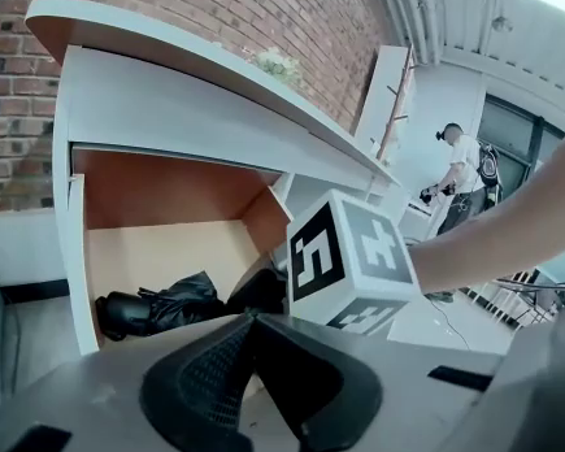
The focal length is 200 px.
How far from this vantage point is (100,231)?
0.189 m

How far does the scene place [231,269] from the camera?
0.994 feet

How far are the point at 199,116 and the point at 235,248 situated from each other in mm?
226

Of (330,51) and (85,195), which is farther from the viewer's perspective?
(330,51)

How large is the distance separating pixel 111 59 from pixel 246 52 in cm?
80.0

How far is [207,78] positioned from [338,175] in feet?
1.279

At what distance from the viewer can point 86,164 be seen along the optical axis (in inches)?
4.78

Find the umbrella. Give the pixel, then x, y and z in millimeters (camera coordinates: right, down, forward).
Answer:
(161, 307), at (-115, 82, 162)

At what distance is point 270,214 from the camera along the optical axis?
13.41 inches

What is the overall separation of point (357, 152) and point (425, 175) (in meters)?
2.491

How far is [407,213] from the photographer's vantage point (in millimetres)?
1824

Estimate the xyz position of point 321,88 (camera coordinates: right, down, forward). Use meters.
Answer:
(0.267, -0.846, 1.081)

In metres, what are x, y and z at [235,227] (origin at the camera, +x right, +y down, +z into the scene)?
(-0.088, 0.004, 0.365)

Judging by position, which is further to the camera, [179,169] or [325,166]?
[325,166]

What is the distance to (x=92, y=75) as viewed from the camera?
3.22 inches

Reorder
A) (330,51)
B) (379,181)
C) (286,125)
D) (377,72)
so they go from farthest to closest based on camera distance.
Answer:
(377,72) → (330,51) → (379,181) → (286,125)

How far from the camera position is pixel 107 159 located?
0.133 m

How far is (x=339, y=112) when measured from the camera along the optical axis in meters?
1.357
